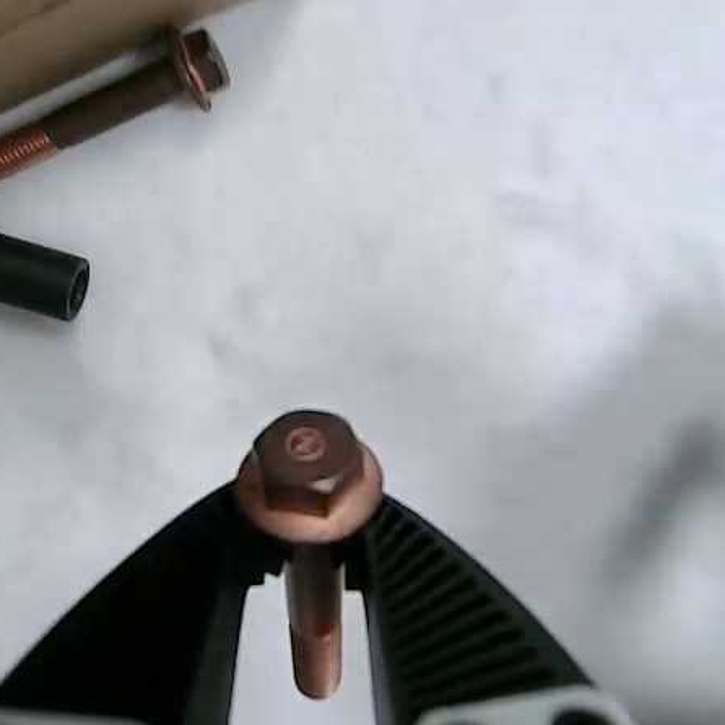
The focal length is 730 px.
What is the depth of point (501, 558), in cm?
23.5
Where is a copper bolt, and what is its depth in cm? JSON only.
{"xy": [308, 475], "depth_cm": 11.2}
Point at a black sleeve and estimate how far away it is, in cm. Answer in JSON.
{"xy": [12, 270], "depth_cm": 19.3}
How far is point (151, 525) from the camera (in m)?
0.23
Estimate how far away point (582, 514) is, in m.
0.23
